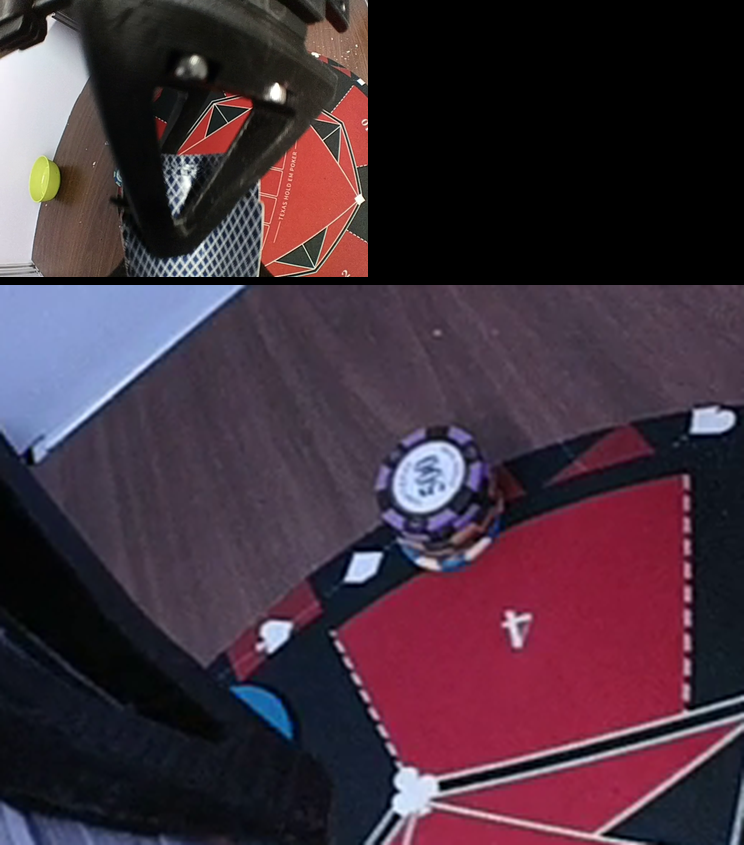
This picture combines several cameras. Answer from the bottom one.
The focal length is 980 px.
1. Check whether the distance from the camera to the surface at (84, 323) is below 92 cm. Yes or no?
Yes
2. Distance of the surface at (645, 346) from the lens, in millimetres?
Approximately 331 mm
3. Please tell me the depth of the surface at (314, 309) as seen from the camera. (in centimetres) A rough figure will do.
Approximately 43 cm
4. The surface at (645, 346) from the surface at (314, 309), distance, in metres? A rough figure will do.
Approximately 0.16 m
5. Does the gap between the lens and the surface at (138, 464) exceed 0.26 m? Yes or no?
Yes
